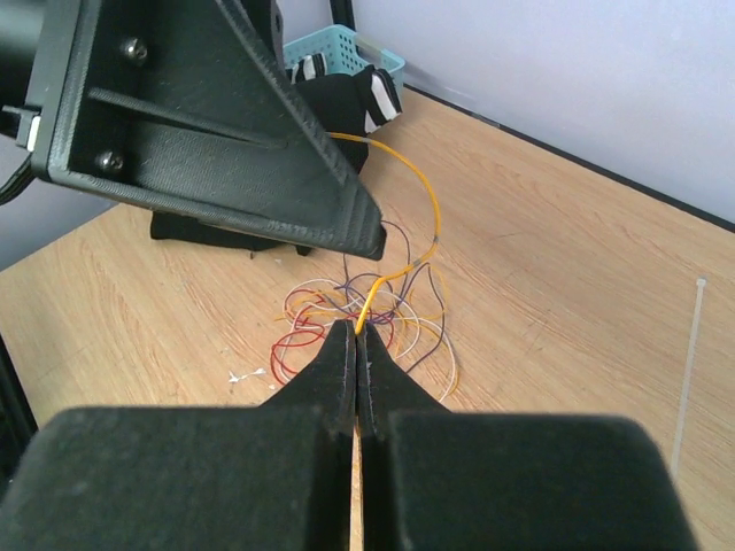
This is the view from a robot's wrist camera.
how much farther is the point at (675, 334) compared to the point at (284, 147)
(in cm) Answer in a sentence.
In this image, the point at (675, 334) is behind the point at (284, 147) by roughly 31.4 cm.
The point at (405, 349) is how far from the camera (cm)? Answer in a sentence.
The camera depth at the point at (405, 349) is 46.6 cm.
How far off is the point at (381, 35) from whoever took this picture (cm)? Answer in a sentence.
Relative to the camera, the point at (381, 35) sits at a depth of 80.3 cm.
